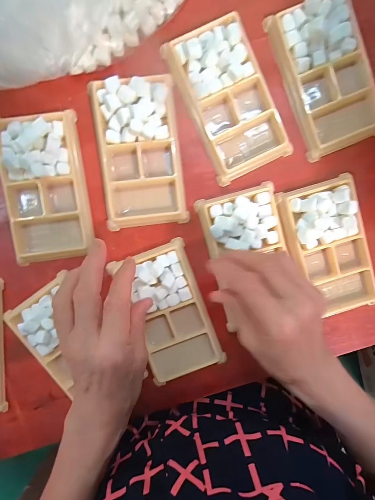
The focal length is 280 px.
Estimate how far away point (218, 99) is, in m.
0.253
